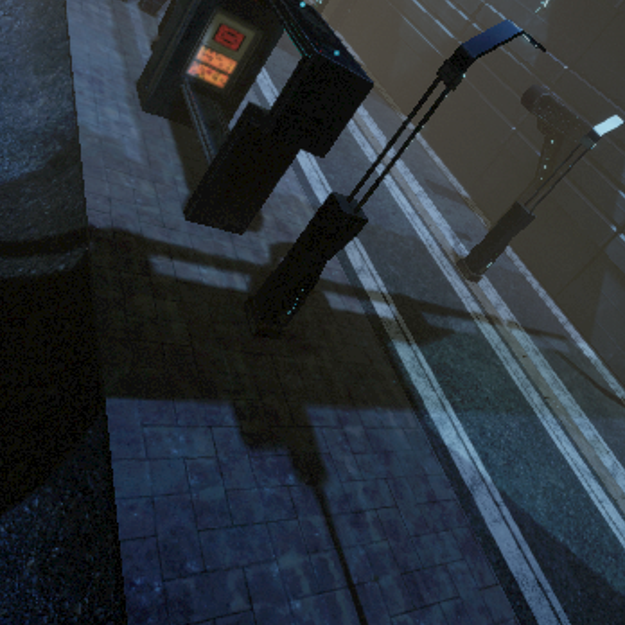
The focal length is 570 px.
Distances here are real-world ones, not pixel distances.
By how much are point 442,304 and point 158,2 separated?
37.6ft

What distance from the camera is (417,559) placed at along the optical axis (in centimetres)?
768

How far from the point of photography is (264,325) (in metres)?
8.83

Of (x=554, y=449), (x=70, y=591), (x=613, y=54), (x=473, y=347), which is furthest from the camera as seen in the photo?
(x=613, y=54)

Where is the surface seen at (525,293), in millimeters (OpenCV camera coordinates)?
(6705, -624, 17249)

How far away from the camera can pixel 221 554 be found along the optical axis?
639cm

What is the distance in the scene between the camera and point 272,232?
11.4m

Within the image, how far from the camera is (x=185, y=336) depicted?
324 inches

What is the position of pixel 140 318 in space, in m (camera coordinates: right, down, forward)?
(-2.18, 0.02, 8.03)

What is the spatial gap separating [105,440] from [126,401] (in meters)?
0.51

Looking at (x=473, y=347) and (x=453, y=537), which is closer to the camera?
(x=453, y=537)

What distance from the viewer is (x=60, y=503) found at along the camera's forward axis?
6500 mm

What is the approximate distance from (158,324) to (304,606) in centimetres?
389

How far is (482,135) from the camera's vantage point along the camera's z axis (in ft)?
71.4

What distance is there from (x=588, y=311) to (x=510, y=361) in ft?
19.4

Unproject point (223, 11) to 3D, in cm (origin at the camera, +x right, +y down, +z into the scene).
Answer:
(-170, -591, 1098)

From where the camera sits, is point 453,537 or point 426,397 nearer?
point 453,537

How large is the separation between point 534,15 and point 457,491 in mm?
19441

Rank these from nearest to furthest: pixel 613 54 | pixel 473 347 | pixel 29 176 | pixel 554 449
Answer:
1. pixel 29 176
2. pixel 554 449
3. pixel 473 347
4. pixel 613 54

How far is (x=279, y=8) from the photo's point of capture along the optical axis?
29.0ft

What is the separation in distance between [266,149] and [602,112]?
45.0 ft

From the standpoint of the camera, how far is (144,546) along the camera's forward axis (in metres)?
6.05

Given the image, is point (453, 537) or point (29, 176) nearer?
point (453, 537)
